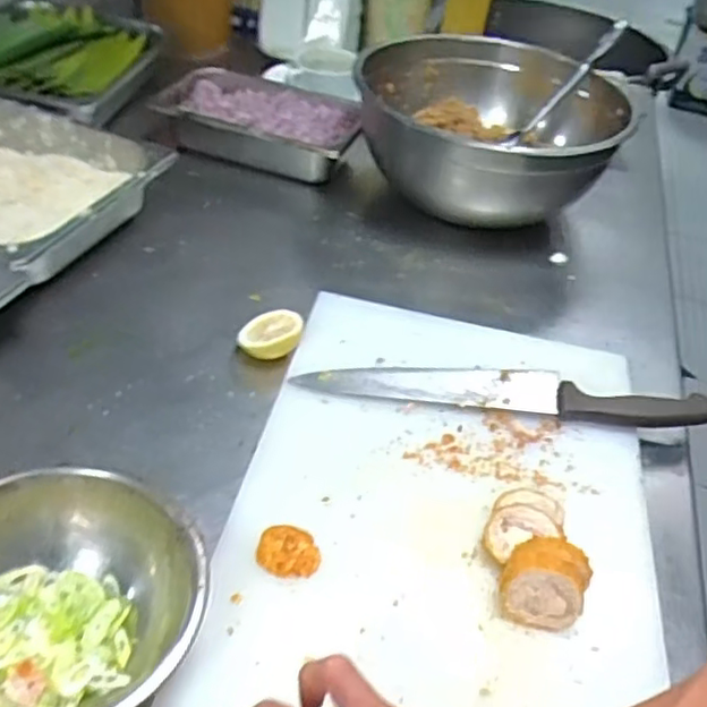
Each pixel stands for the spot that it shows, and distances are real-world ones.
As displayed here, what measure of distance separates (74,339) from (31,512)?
0.26 m

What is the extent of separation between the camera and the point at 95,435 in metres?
0.59

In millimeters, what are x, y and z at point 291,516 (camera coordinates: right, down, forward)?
(-45, 118, 536)

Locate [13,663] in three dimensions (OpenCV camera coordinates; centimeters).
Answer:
(-20.1, 18.3, 43.6)

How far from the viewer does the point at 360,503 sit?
0.55 meters

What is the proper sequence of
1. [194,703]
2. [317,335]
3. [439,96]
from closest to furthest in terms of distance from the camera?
[194,703], [317,335], [439,96]

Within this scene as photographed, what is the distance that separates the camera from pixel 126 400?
0.62 meters

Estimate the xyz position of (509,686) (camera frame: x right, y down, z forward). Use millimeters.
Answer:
(97, 207, 460)

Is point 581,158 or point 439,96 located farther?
point 439,96

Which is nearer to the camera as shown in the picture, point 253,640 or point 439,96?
point 253,640

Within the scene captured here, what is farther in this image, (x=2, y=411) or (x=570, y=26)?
(x=570, y=26)

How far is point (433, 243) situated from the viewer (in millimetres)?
874

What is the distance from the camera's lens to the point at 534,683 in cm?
46.2

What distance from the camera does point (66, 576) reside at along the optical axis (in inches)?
19.16

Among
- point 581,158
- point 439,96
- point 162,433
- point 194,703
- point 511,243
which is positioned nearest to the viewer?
point 194,703

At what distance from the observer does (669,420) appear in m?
0.64

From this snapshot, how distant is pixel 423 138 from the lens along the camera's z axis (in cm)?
76.4

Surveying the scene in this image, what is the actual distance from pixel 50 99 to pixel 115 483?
0.65 metres

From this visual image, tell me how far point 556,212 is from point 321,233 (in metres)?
0.28

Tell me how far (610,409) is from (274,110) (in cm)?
63.1

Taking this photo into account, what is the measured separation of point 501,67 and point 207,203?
1.534 feet

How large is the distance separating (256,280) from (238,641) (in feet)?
1.35

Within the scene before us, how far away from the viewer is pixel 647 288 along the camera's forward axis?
0.86 metres
